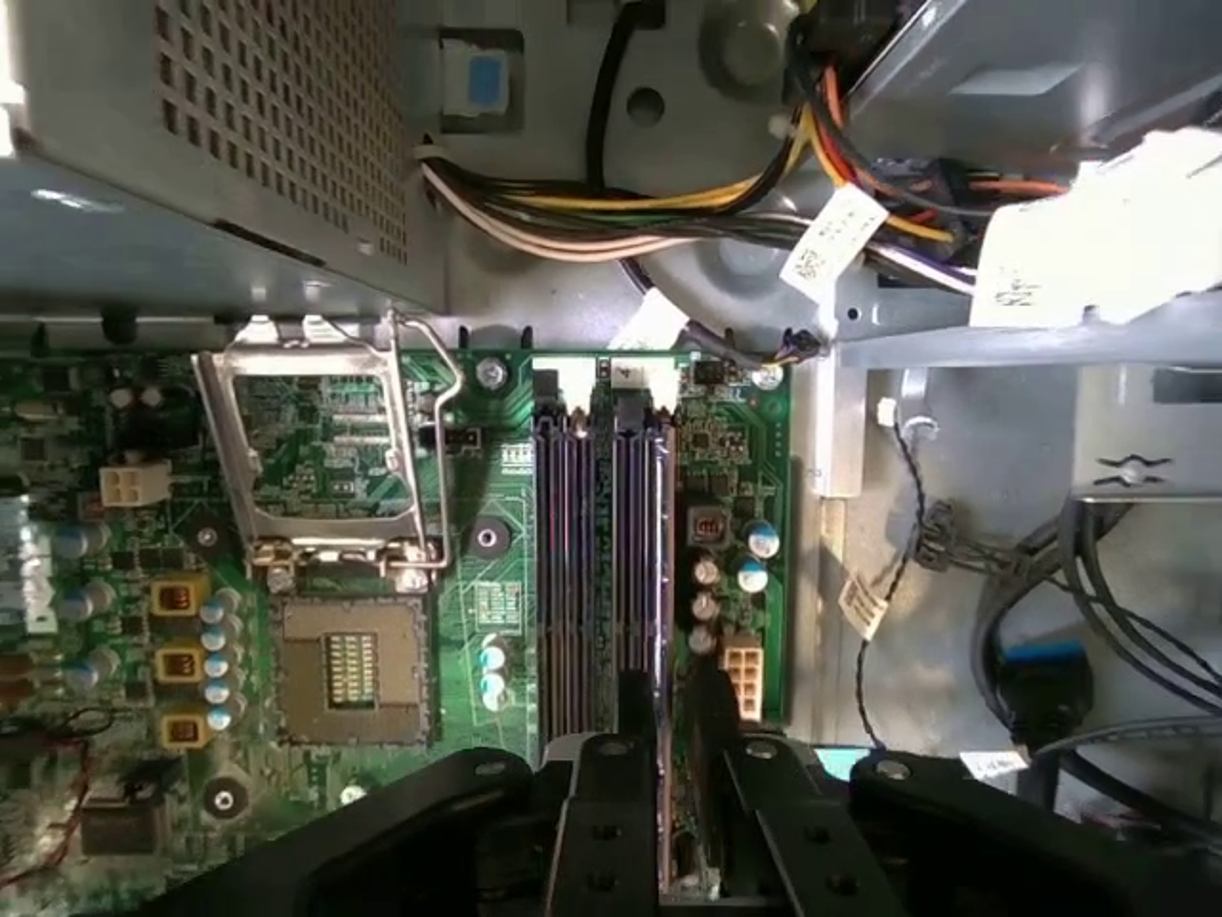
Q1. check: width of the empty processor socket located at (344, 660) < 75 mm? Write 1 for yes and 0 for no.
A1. 1

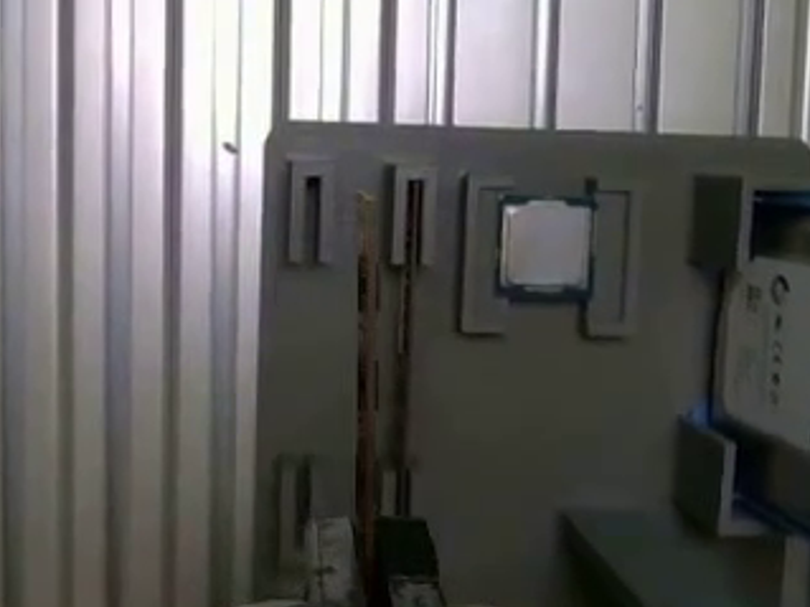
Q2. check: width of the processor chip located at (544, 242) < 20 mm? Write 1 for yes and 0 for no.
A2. 0

